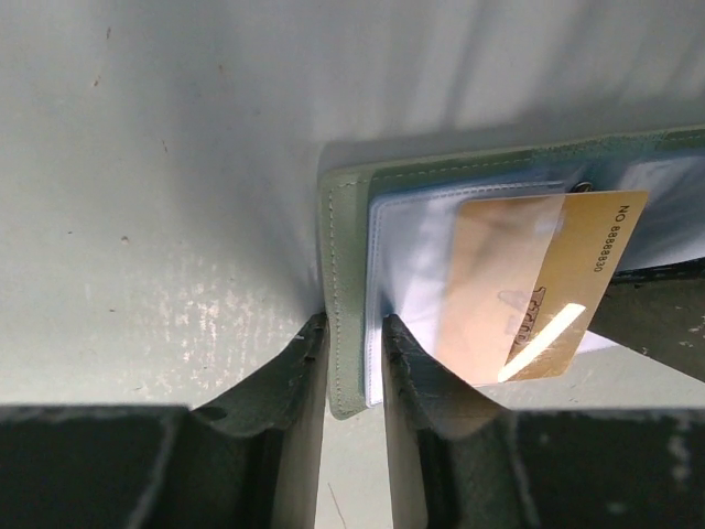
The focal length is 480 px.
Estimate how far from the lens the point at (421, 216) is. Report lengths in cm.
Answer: 13.0
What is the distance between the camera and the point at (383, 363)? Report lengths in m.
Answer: 0.136
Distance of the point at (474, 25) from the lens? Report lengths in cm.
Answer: 10.5
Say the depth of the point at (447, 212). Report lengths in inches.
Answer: 5.2
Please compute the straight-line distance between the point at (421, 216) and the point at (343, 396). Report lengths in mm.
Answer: 81
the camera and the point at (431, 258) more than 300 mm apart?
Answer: no
